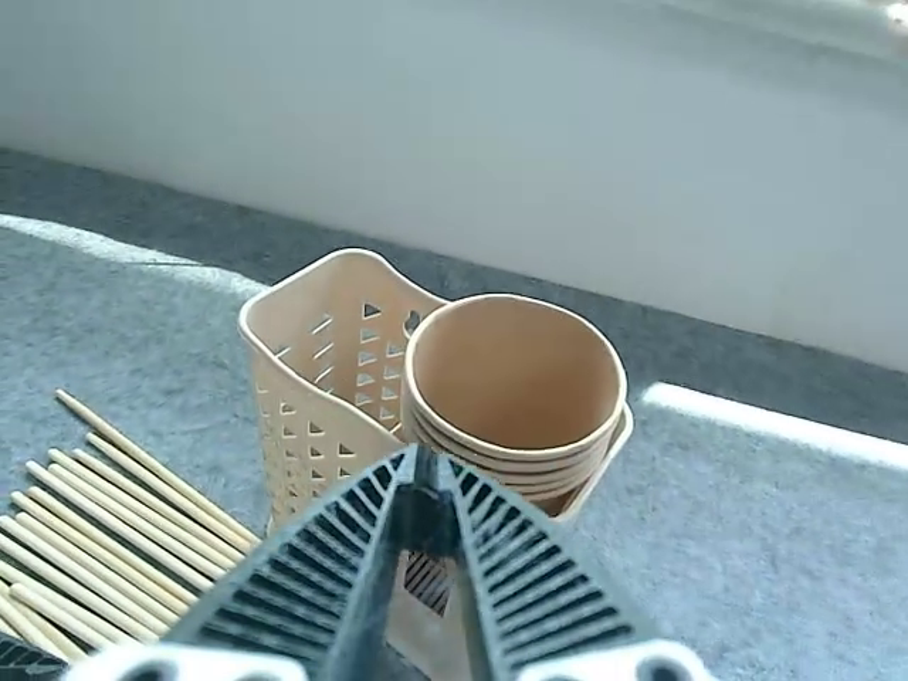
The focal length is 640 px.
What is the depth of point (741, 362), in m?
0.525
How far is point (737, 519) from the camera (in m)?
0.406
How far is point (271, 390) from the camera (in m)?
0.249
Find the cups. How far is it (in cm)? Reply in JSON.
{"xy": [514, 380], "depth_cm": 25.4}
